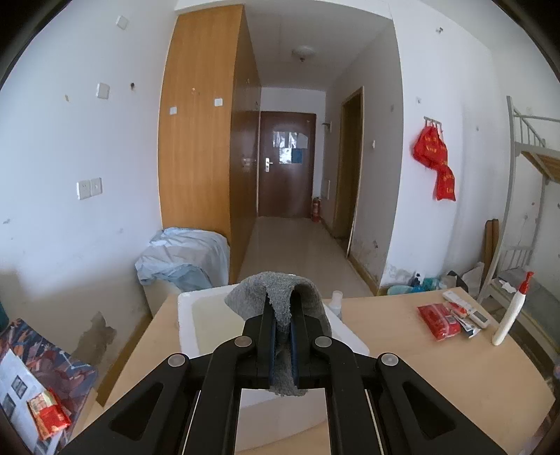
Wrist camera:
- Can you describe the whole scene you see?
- I see a room with white walls, a tall wooden cabinet and a passage leading to a dark brown door. My black gripper fingers are in front, near a cloth and a box on a light wooden surface. Some packets and other small items lie to the right, and red bags hang on the wall.
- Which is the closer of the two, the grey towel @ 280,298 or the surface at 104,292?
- the grey towel @ 280,298
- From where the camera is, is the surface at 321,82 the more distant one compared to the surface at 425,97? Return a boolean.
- true
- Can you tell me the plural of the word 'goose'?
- Geese
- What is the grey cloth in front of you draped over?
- The grey cloth is draped over the edge of a white box.
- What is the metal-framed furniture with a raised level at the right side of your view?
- A bunk bed
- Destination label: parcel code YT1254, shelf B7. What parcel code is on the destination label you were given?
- The parcel code is YT1254.
